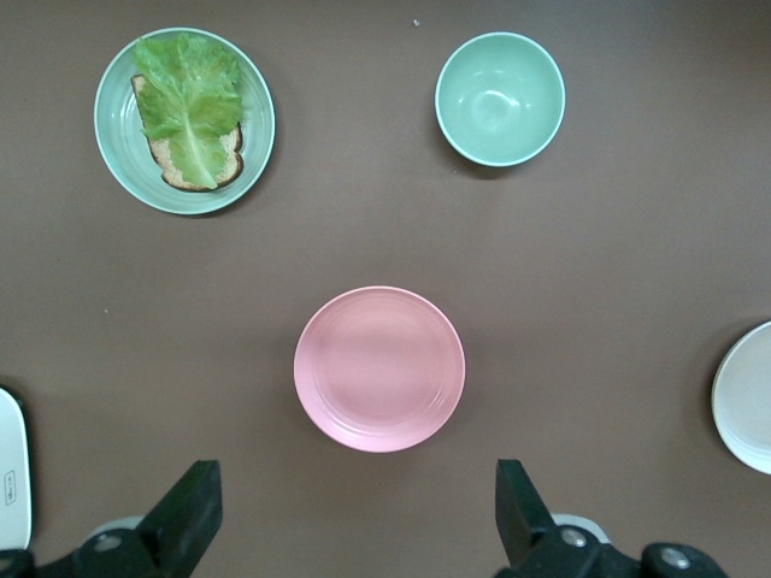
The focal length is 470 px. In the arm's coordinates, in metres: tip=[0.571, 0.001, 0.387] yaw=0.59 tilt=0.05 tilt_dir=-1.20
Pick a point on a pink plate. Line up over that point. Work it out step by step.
Pink plate: at (378, 355)
Where the gripper would land: (384, 301)
Gap right in the image ≈ -0.008 m
Gap up in the image ≈ -0.066 m
Image right, in the arm's axes = (cos(yaw), sin(yaw)) = (cos(0.59), sin(0.59)) = (0.831, 0.556)
Image up, in the arm's axes = (-sin(yaw), cos(yaw)) = (-0.556, 0.831)
Move = gap right × image right + gap up × image up = -0.008 × (0.831, 0.556) + (-0.066) × (-0.556, 0.831) = (0.030, -0.059) m
New position = tip + move = (0.571, 0.001) + (0.030, -0.059) = (0.601, -0.058) m
Distance to move = √(0.030² + (-0.059)²) = 0.066 m
Lined up to begin with (within 0.02 m)? 0.066 ≥ 0.02, so no
